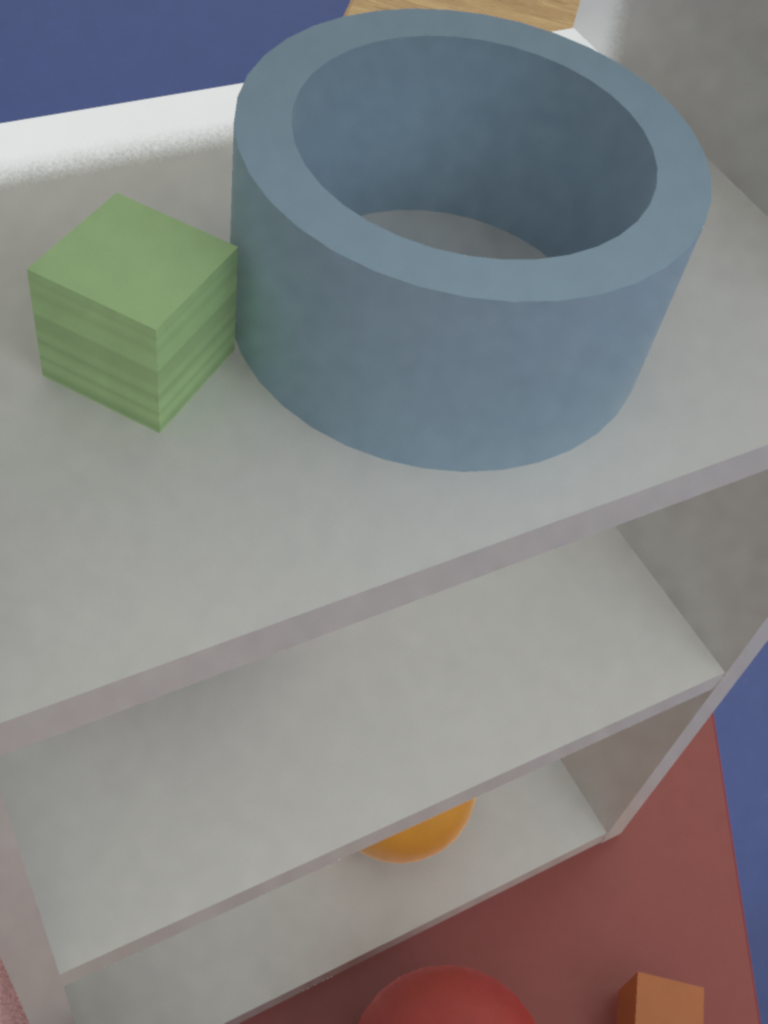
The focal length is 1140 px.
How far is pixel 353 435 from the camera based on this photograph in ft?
0.782

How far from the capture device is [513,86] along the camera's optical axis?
0.264 m

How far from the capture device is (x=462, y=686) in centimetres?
37.4

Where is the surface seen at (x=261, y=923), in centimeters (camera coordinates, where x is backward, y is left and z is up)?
(-46.0, 5.0, -16.6)

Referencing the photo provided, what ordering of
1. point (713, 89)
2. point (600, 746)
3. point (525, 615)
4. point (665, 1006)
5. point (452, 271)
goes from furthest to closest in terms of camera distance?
point (600, 746)
point (665, 1006)
point (525, 615)
point (713, 89)
point (452, 271)

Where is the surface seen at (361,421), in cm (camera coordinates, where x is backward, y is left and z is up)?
(-23.4, 0.5, 1.9)

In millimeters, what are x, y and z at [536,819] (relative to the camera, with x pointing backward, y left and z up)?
(-503, -67, -136)

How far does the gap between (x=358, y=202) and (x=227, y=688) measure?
0.161 m

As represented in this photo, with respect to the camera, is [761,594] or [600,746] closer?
[761,594]

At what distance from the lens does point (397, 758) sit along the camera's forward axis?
0.356 meters

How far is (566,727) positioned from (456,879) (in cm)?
14.3

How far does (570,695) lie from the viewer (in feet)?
1.239

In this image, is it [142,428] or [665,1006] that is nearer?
[142,428]

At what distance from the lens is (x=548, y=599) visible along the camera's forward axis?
400 millimetres

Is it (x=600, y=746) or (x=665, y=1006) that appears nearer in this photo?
(x=665, y=1006)

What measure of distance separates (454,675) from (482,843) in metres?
0.148

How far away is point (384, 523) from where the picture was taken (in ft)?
0.755

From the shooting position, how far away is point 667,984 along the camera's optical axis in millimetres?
451

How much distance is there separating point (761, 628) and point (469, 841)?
183mm

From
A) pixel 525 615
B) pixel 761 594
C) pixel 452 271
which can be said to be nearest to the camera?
pixel 452 271

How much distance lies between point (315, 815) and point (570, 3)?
57.50 inches

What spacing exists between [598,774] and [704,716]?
0.084 meters

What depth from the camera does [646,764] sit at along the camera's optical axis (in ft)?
1.496
